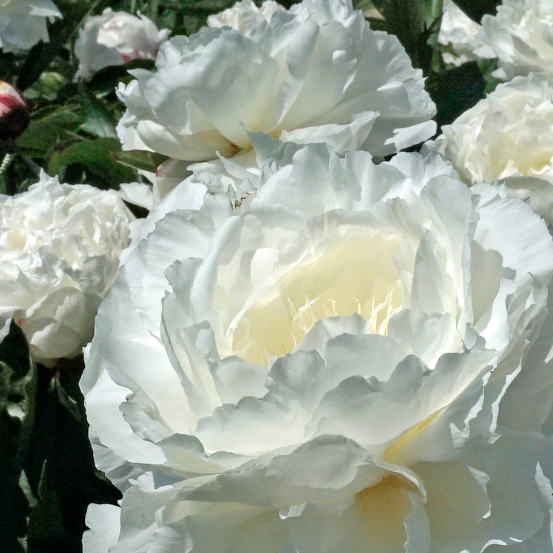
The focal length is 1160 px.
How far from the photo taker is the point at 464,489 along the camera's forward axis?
0.60 metres

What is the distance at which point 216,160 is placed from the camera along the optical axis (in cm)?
98

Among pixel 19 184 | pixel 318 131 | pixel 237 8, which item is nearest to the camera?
pixel 318 131

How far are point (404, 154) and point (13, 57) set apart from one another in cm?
146

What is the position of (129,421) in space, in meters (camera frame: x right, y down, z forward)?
(-0.07, 0.07, 0.58)

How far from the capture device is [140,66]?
170 centimetres

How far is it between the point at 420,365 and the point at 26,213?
58 cm

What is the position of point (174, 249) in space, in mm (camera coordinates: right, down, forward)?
(-58, -15, 659)

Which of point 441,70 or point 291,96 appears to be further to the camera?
point 441,70

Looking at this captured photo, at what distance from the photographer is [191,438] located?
56 cm

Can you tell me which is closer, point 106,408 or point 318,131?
point 106,408

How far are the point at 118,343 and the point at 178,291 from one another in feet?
0.19

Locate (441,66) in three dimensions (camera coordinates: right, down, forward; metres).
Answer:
(0.27, -0.35, 1.94)

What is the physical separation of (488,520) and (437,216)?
16 centimetres

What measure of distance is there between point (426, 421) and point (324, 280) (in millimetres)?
105

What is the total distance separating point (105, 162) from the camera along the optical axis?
1.35 meters

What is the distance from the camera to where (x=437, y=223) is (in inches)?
24.4

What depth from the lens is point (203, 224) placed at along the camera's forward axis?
2.17 ft

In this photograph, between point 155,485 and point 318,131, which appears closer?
point 155,485

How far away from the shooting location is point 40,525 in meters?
1.10

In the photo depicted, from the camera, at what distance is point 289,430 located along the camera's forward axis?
1.90ft

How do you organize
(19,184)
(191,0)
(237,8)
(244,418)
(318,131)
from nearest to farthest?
(244,418) → (318,131) → (237,8) → (19,184) → (191,0)

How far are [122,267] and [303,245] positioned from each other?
110mm
